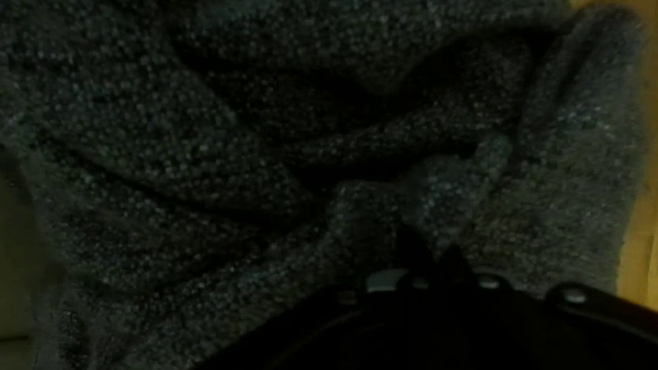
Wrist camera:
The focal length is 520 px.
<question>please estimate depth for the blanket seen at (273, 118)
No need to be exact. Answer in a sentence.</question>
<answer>The blanket seen at (273, 118) is at a depth of 17 cm.</answer>
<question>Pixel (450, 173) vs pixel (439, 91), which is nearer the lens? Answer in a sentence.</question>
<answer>Comparing pixel (450, 173) and pixel (439, 91), the smaller distance from the camera belongs to pixel (450, 173).</answer>
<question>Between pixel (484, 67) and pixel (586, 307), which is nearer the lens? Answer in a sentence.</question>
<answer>Of pixel (586, 307) and pixel (484, 67), the lower depth value goes to pixel (586, 307).</answer>
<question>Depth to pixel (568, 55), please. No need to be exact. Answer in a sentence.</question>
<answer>The distance from the camera to pixel (568, 55) is 19 cm.</answer>
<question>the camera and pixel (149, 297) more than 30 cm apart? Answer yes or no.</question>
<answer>no</answer>
